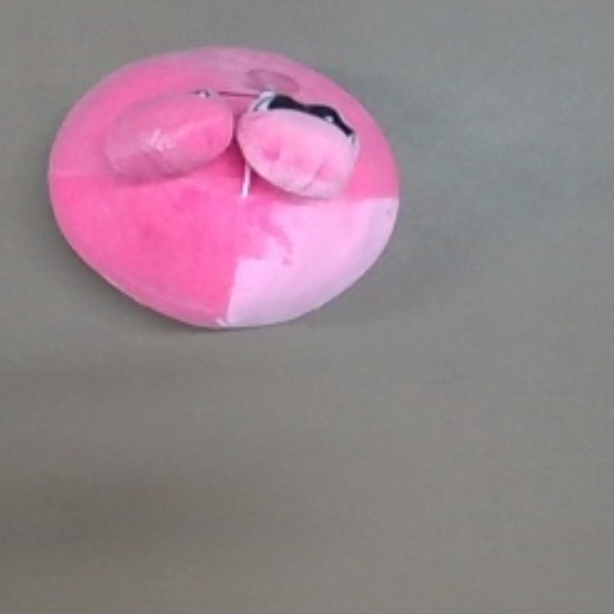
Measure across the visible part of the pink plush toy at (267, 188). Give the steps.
Real span ~ 18.4 cm
Opposite edges: (50, 188), (397, 188)
Span in the image = 397 - 50 = 347 px
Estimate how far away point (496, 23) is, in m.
0.579
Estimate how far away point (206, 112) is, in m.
0.435
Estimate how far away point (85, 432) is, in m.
0.618
